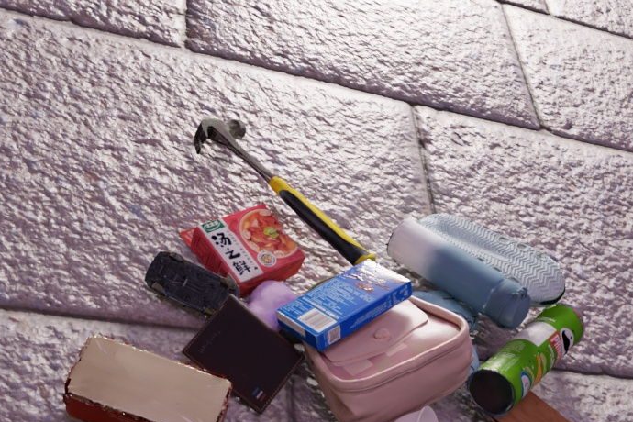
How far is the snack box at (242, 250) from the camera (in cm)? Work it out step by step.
Edge pixels: (179, 233), (304, 258)
True size across the view ≈ 16.9 cm
Apparent size = √((304 - 179)² + (258 - 233)²) = 127 px
Focal length ≈ 840 px
Distance from the camera = focal length · true size / apparent size = 840 · 16.9 / 127 = 111.8 cm
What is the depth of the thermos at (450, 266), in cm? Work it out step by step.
Edge pixels: (392, 232), (526, 316)
True size across the view ≈ 22.2 cm
Apparent size = √((526 - 392)² + (316 - 232)²) = 158 px
Distance from the camera = focal length · true size / apparent size = 840 · 22.2 / 158 = 118.0 cm
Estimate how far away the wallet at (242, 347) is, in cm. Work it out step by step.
Edge pixels: (205, 322), (282, 387)
True size across the view ≈ 12.1 cm
Apparent size = √((282 - 205)² + (387 - 322)²) = 101 px
Distance from the camera = focal length · true size / apparent size = 840 · 12.1 / 101 = 100.6 cm
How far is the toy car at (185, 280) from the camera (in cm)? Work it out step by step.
Edge pixels: (155, 255), (237, 293)
True size across the view ≈ 11.3 cm
Apparent size = √((237 - 155)² + (293 - 255)²) = 90 px
Distance from the camera = focal length · true size / apparent size = 840 · 11.3 / 90 = 105.5 cm
